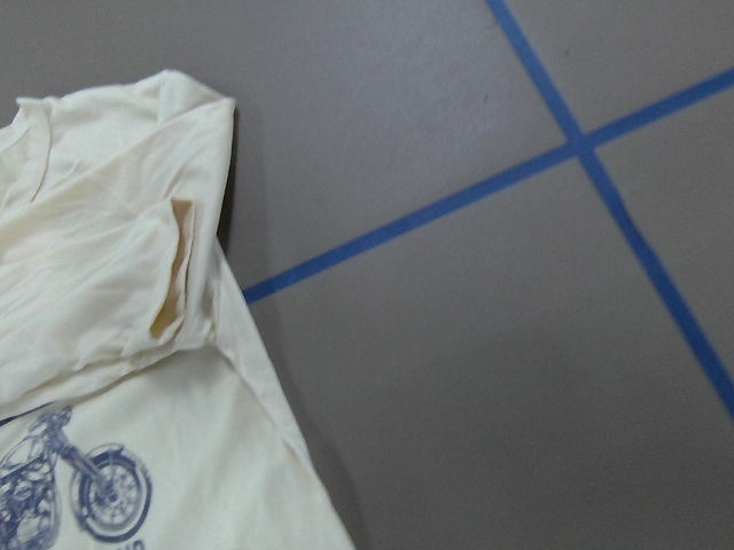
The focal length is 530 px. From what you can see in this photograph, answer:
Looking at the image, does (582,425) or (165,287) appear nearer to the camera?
(582,425)

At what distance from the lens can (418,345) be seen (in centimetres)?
29.5

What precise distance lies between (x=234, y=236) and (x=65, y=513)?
7.56 inches

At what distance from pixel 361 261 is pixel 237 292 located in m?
0.07

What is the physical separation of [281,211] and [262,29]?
0.13m

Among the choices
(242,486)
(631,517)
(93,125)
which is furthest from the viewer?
(93,125)

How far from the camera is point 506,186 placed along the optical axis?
0.30 meters

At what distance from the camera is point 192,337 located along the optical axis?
0.984 ft

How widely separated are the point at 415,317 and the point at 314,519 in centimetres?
12.1

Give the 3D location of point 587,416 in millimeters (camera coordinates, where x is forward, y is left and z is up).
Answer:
(271, -112, -73)

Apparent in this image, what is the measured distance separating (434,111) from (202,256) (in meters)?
0.16

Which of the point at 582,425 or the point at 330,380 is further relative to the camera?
the point at 330,380

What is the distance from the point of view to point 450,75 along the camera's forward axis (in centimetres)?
32.4

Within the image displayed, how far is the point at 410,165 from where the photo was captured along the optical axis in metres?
0.32

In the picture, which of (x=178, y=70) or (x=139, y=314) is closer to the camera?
(x=139, y=314)

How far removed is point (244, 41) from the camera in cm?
35.8

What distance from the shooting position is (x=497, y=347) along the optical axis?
286 millimetres

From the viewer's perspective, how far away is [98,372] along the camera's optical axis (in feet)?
1.05

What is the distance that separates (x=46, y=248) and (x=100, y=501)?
164 mm

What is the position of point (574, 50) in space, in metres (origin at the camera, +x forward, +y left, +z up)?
(0.312, -0.121, 0.131)

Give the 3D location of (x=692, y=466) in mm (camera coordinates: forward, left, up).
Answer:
(257, -158, -94)

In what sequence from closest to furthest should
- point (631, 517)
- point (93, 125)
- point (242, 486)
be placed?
point (631, 517) → point (242, 486) → point (93, 125)

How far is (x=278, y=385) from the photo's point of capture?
29.9 centimetres
